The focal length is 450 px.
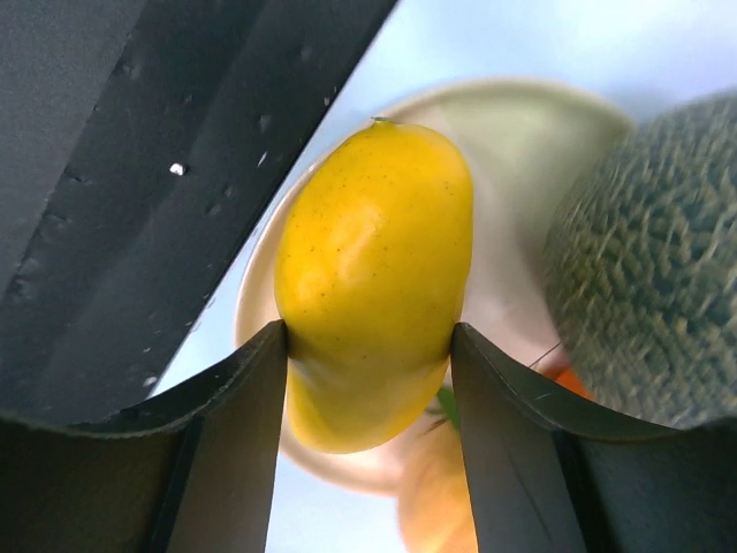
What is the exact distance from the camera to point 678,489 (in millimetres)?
43

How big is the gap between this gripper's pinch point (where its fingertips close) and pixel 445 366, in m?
0.03

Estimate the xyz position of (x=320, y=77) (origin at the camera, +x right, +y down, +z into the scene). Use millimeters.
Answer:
(-18, -68, 151)

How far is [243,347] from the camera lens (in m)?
0.12

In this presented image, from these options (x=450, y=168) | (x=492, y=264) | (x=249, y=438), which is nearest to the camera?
(x=249, y=438)

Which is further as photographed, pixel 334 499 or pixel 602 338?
pixel 334 499

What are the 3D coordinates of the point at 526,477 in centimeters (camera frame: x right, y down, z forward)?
(2.6, 3.3, 7.5)

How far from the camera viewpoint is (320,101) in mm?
154

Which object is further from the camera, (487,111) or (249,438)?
(487,111)

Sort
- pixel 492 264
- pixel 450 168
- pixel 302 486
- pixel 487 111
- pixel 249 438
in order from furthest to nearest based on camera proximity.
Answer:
pixel 302 486 → pixel 492 264 → pixel 487 111 → pixel 450 168 → pixel 249 438

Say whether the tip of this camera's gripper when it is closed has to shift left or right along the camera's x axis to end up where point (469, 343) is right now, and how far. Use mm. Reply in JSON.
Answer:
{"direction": "right", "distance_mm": 27}

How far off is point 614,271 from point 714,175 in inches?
1.27

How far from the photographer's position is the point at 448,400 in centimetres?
20.9

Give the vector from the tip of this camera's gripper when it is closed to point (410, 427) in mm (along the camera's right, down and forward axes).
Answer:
(19, 56, 72)

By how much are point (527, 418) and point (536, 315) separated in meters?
0.15

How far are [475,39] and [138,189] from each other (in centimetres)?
12.9

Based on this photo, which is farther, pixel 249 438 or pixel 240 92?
pixel 240 92

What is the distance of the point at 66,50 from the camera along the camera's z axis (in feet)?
0.42

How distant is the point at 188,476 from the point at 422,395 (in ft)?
0.32

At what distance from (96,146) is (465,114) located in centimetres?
12.6

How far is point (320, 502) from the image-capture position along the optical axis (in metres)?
0.24

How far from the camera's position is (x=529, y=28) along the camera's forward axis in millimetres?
163

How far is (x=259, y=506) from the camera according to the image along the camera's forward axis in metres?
0.11

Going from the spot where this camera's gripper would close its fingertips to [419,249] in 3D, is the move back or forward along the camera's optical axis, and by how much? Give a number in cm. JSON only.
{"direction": "back", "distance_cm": 2.4}

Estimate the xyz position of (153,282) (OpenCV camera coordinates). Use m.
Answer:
(-0.082, 0.001, 0.167)

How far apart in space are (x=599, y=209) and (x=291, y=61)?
0.11 metres

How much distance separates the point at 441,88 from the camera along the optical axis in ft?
0.52
